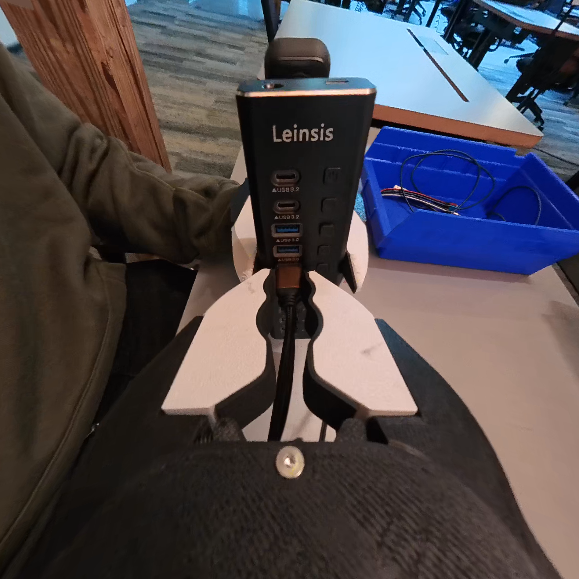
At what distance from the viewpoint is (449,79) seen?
82.3 cm

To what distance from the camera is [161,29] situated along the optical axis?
2.990 m

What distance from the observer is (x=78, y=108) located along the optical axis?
60.7cm

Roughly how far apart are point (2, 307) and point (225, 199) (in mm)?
203

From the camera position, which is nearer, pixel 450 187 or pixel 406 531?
pixel 406 531

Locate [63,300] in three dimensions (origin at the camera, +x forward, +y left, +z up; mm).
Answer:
(214, 197, -10)

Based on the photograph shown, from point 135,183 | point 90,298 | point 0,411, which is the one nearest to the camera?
point 0,411

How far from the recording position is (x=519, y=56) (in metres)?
4.302

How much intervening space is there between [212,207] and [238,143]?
6.179 feet

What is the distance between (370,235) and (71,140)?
401 mm

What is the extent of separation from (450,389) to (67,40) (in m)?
0.867

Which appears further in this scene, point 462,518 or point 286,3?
point 286,3

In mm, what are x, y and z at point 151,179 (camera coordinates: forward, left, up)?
(283, 158, 126)

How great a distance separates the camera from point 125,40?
1.921 feet

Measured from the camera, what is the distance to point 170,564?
0.124ft

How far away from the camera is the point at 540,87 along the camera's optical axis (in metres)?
2.383

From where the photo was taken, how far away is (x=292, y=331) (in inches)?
5.15

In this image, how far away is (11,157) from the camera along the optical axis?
0.196 m

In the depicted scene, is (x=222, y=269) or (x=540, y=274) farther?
(x=540, y=274)

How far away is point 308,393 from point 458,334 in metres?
0.333

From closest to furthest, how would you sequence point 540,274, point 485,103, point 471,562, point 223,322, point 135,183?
point 471,562
point 223,322
point 135,183
point 540,274
point 485,103

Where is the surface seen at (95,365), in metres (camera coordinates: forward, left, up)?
(0.223, 0.176, -0.069)

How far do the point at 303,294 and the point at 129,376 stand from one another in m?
0.250
